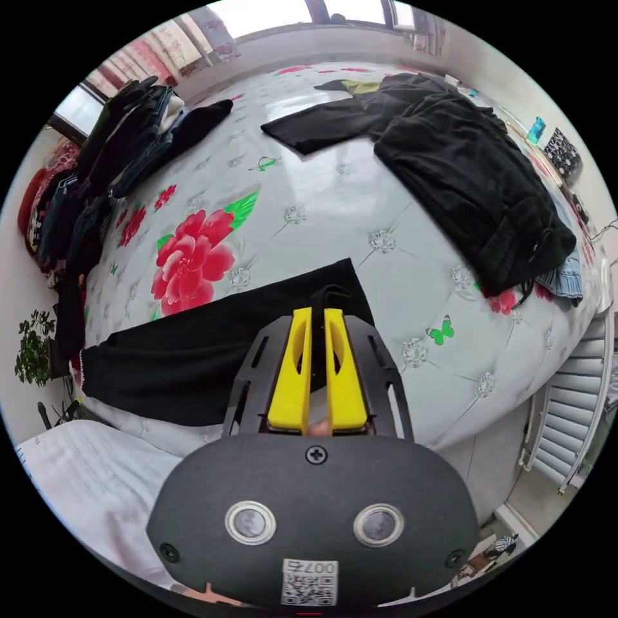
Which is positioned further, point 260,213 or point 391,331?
point 260,213

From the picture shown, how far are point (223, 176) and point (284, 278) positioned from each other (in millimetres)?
315

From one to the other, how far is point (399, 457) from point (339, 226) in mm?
267

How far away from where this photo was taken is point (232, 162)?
0.317m

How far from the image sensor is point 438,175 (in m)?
0.195

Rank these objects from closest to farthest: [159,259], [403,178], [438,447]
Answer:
1. [438,447]
2. [403,178]
3. [159,259]

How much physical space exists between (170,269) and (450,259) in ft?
1.630

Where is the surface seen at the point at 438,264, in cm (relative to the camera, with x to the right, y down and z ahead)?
(18.5, -7.1, 21.4)

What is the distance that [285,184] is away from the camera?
0.273 m

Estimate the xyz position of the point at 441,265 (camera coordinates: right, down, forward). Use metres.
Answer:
(0.191, -0.069, 0.213)

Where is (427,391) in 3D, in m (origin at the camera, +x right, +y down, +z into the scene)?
(0.156, 0.100, 0.194)

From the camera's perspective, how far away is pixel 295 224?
25.7 cm

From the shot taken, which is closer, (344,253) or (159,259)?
(344,253)

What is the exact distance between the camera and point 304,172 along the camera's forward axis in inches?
10.70

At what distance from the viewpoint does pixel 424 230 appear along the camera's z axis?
0.730ft

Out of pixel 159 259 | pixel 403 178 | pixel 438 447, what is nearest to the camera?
pixel 438 447

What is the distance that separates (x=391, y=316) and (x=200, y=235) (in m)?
0.357

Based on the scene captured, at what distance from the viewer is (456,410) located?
0.181 meters

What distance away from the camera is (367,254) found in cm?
23.2

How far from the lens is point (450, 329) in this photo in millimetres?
200

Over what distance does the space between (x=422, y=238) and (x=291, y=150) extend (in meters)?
0.316

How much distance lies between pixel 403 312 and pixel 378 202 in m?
0.175

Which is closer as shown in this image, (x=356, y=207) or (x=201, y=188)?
(x=356, y=207)
